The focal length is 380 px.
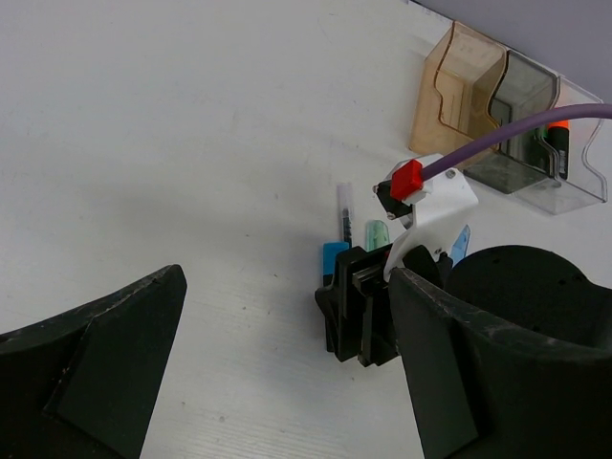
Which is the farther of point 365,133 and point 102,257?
point 365,133

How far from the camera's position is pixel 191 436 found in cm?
30.1

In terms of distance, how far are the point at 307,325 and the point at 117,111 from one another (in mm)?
274

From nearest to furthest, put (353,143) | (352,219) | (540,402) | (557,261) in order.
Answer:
(540,402) → (557,261) → (352,219) → (353,143)

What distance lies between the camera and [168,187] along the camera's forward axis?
35.3 centimetres

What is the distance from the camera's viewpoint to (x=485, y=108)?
46.0cm

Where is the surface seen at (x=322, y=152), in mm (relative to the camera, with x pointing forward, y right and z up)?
(416, 26, 89)

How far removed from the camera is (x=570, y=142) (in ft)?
1.813

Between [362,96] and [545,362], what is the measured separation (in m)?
0.443

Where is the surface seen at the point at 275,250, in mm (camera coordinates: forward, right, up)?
(368, -22, -16)

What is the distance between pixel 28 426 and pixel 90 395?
0.018 metres

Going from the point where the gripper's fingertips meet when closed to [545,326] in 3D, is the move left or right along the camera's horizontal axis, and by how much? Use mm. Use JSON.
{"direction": "right", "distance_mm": 98}

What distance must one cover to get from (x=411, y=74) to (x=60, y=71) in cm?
40.4

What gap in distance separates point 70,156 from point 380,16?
424 mm

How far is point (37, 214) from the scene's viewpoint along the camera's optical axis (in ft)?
1.027

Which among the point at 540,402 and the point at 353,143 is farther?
the point at 353,143

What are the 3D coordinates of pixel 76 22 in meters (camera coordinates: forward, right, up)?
(0.371, -0.222, 0.211)

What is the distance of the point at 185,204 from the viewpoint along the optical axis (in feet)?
1.159

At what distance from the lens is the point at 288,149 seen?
0.403 meters

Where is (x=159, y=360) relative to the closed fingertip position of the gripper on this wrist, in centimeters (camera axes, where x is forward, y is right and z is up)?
(-2.4, -4.1, -2.6)

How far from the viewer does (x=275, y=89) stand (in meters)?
0.420

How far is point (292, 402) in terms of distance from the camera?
1.090ft

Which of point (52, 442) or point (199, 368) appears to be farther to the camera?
point (199, 368)

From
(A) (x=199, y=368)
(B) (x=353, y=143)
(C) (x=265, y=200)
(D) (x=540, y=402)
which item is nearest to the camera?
(D) (x=540, y=402)

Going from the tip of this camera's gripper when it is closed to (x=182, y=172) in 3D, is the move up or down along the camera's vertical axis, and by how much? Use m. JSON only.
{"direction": "up", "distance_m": 0.075}

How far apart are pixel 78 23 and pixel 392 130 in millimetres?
355

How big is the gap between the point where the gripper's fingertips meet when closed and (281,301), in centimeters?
21.1
